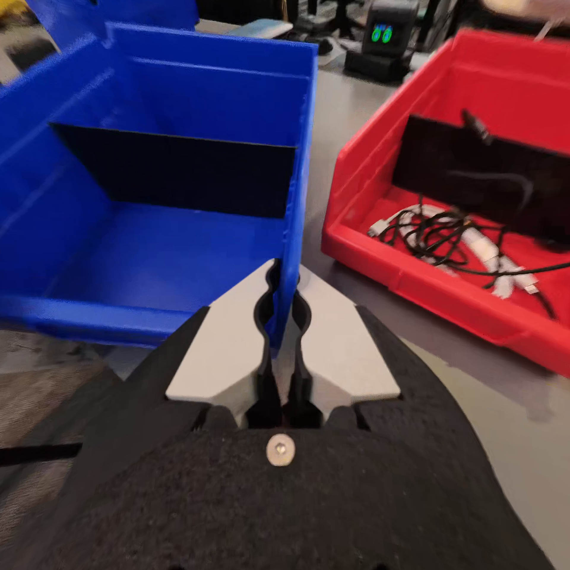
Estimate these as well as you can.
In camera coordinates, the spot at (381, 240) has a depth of 0.24 m.
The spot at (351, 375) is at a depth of 0.07 m.
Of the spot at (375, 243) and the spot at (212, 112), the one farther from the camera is the spot at (212, 112).
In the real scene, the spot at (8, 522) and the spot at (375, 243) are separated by 1.16 m, point to point.
